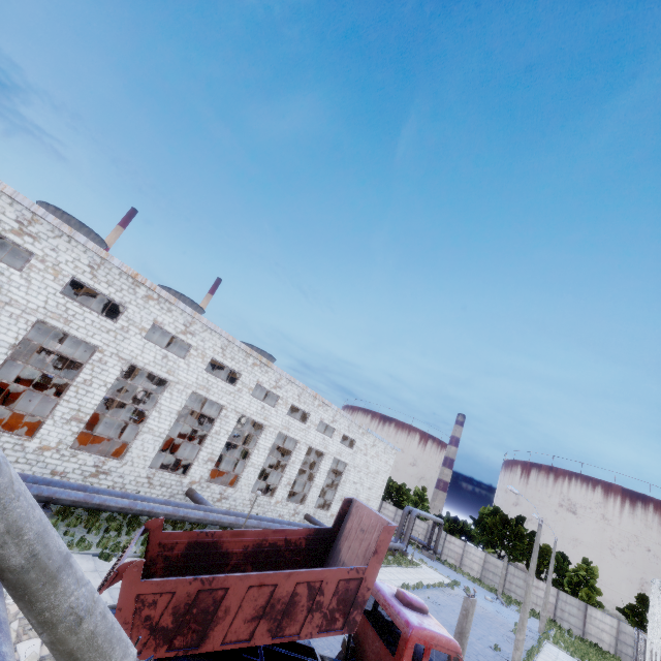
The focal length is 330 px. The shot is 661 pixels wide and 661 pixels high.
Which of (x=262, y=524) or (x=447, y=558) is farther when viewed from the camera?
(x=447, y=558)

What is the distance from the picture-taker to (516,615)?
36.2 metres

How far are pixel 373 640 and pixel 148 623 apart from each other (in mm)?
6573

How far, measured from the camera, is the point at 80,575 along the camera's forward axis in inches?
91.8

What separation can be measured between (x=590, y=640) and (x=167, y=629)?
5514 cm

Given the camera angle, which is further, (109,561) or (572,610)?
(572,610)

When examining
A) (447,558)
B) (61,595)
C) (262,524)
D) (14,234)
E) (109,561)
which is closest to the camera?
(61,595)

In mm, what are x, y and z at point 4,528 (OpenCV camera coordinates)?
(-1925, 1168, 1952)

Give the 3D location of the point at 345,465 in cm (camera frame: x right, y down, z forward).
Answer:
(163, 1471, 3606)

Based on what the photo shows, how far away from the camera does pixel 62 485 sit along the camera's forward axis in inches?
560

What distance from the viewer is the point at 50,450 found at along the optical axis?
16.5m

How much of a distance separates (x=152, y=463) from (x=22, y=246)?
19940mm

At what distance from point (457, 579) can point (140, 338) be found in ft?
148

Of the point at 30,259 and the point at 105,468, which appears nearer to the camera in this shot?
the point at 30,259

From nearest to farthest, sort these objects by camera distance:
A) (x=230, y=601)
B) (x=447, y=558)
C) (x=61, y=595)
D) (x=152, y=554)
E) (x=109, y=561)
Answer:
(x=61, y=595) → (x=230, y=601) → (x=152, y=554) → (x=109, y=561) → (x=447, y=558)

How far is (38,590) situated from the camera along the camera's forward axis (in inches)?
82.7

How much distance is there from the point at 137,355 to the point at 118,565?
45.5 ft

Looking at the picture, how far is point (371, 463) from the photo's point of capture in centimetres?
3981

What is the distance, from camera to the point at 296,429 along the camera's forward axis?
97.1 ft

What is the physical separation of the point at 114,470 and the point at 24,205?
559 inches

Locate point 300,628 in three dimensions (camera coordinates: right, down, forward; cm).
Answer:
(-74, 721, 800)

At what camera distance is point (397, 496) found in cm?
6166

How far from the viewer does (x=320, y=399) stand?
31.2 metres
